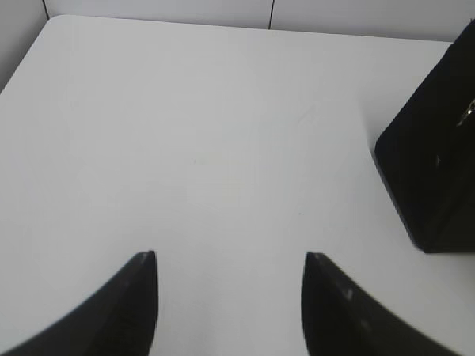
Operator question: is the small silvery glint seen at (467, 113) to the gripper's left in this view? Return a boolean.
false
In the gripper frame, what's the up/down move from the current aim to the small silvery glint seen at (467, 113)? In cm, please.
0.6 centimeters up
